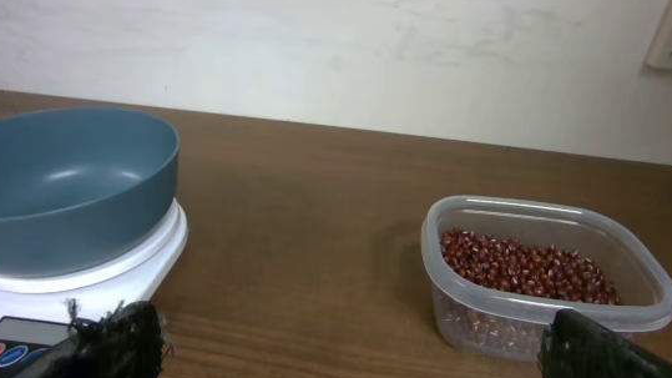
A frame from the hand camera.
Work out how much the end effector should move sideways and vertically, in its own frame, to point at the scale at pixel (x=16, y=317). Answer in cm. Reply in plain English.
The in-plane displacement from the gripper axis to the scale at pixel (x=16, y=317) amounts to 22.2 cm to the left and 11.9 cm down.
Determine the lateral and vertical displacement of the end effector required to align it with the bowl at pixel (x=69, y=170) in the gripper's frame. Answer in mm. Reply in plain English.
The in-plane displacement from the gripper axis to the bowl at pixel (x=69, y=170) amounts to 258 mm to the left and 70 mm down.
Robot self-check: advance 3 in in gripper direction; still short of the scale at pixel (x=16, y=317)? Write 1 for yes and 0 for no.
1
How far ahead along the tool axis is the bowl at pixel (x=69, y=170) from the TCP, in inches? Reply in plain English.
The axial distance from the jaws to the bowl at pixel (x=69, y=170) is 9.9 in.
